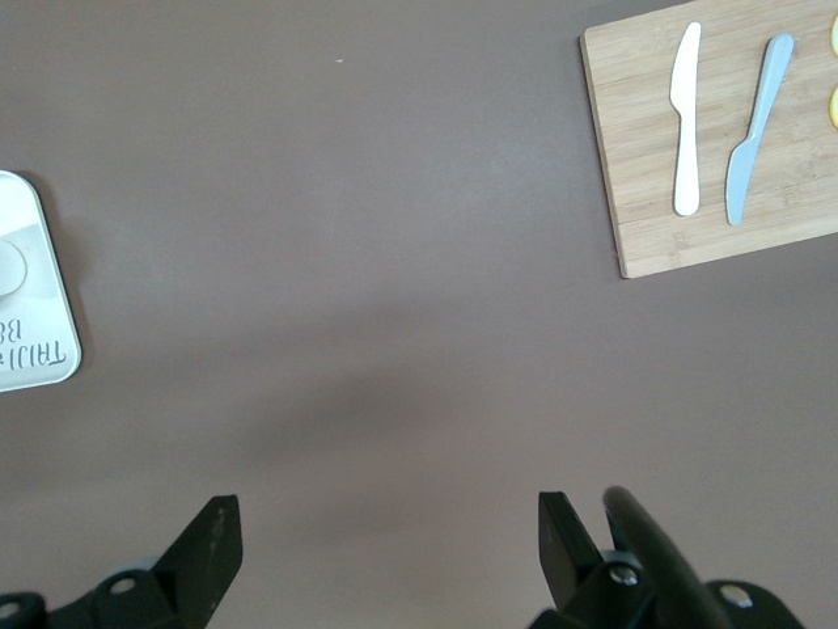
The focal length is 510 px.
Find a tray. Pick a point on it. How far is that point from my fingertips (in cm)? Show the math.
Where the fingertips would meet: at (388, 501), depth ≈ 16.4 cm
Tray: at (33, 302), depth ≈ 52.5 cm
Ahead = object depth − fingertip depth = 52.5 − 16.4 = 36.1 cm
Right of the fingertips ≈ -39.6 cm
Down from the fingertips ≈ -7.5 cm
Straight-line distance = √(ahead² + right² + down²) = √(36.1² + (-39.6)² + (-7.5)²) = 54.1 cm
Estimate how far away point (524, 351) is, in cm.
52.4
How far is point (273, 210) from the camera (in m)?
0.508
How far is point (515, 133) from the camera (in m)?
0.492
